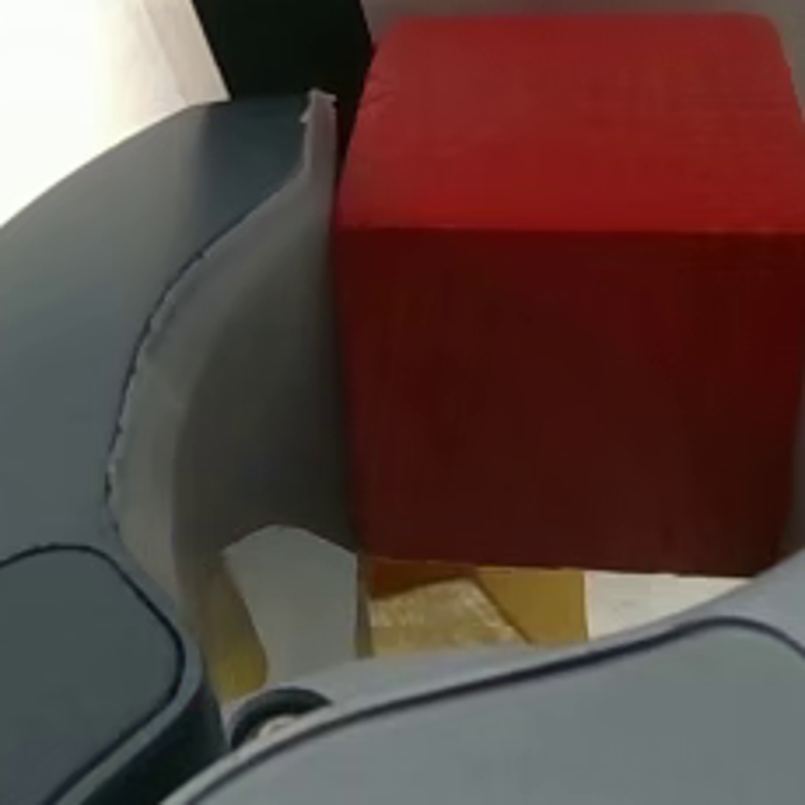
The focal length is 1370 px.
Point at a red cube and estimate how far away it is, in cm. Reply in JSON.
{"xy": [579, 208], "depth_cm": 10.8}
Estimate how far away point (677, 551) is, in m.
0.118
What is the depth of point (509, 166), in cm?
11.5
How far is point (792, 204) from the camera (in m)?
0.107
